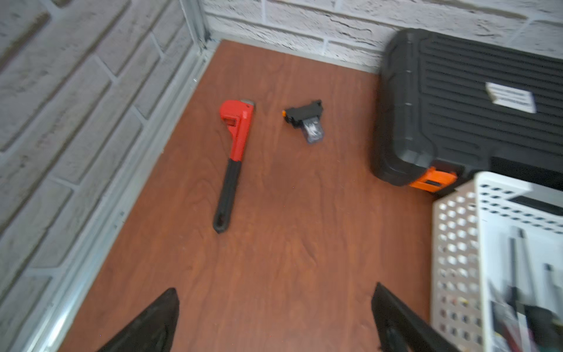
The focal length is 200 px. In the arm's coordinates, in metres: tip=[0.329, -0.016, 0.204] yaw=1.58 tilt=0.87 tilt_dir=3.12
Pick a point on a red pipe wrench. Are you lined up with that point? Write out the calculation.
Red pipe wrench: pixel (235, 111)
Where the gripper would land if lowered straight down: (269, 279)
Offset right in the picture ≈ -0.065 m
Offset up in the picture ≈ 0.260 m
Picture right, in the arm's axes = (cos(yaw), sin(yaw)) = (cos(1.58), sin(1.58)) = (-0.009, 1.000)
Picture up, in the arm's axes = (-sin(yaw), cos(yaw)) = (-1.000, -0.009)
Move = offset right × picture right + offset up × picture up = -0.065 × (-0.009, 1.000) + 0.260 × (-1.000, -0.009) = (-0.259, -0.067) m
New position = tip + move = (0.329, -0.016) + (-0.259, -0.067) = (0.070, -0.083) m
Distance to move = √((-0.259)² + (-0.067)²) = 0.268 m
Lined up (within 0.02 m)? 0.268 ≥ 0.02, so no
